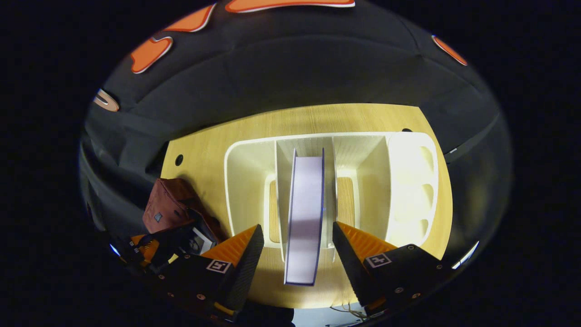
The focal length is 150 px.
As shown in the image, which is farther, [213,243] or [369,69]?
[213,243]

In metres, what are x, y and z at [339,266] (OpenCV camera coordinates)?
(0.113, 0.264, 0.250)

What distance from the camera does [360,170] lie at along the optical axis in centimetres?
28.8

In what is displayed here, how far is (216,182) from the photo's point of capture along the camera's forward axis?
1.306 feet

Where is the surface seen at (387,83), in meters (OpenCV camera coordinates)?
(0.213, -0.212, 0.213)

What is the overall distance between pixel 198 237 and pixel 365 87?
2.082 feet

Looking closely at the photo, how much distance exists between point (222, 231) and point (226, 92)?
411mm

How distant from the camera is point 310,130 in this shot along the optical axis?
398 mm

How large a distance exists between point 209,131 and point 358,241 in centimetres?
57.3

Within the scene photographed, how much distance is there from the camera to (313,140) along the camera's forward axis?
0.642ft

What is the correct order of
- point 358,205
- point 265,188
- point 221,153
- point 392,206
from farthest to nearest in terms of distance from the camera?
point 221,153 → point 265,188 → point 358,205 → point 392,206

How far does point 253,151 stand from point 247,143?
31mm

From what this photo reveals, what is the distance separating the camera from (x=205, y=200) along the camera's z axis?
0.387 meters

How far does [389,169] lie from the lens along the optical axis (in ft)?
0.537

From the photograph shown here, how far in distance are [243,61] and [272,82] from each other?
3.30 inches

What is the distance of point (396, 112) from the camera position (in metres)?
0.359

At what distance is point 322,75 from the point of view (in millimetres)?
220

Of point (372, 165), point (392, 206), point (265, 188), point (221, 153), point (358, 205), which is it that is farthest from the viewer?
point (221, 153)

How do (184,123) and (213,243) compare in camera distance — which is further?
(184,123)

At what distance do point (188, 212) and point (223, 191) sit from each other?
131 mm

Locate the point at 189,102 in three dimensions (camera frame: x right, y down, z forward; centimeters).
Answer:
(-25.6, -18.3, 25.7)

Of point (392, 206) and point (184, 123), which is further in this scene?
point (184, 123)

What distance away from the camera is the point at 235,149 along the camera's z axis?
215 millimetres
